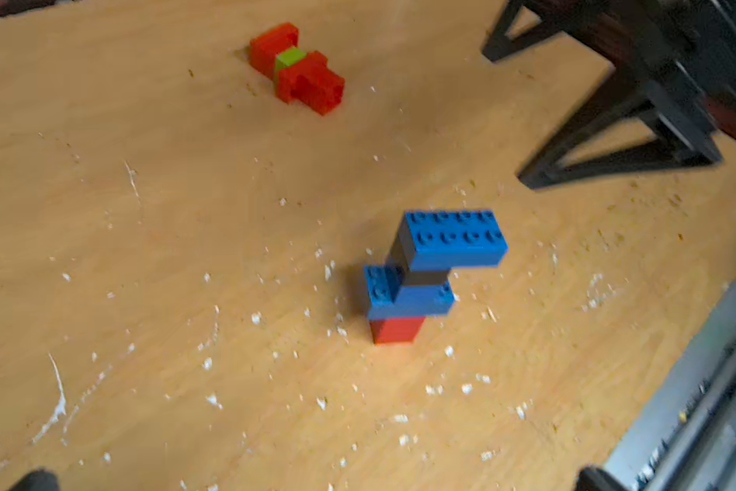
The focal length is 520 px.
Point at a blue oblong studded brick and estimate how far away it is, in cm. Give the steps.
Pixel: (444, 238)
Endpoints: (451, 211), (452, 268)
Size in pixels = sqrt((452 - 451)**2 + (268 - 211)**2) = 57 px
Real size ~ 3.6 cm
Distance = focal length * real size / size in pixels = 520 * 3.6 / 57 = 32.8 cm
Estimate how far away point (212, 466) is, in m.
0.334
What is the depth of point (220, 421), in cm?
35.2
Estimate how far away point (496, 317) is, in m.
0.438
